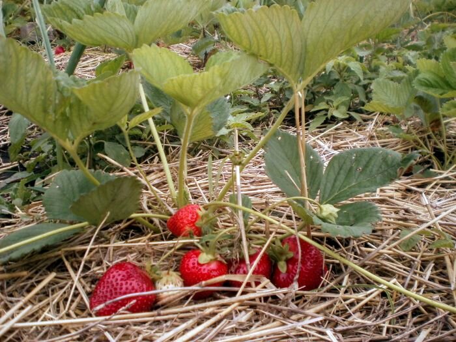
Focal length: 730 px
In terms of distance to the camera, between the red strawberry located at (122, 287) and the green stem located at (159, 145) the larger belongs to the green stem.
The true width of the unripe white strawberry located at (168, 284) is 0.5 inches.
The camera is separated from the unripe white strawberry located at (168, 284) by 16.1 inches.
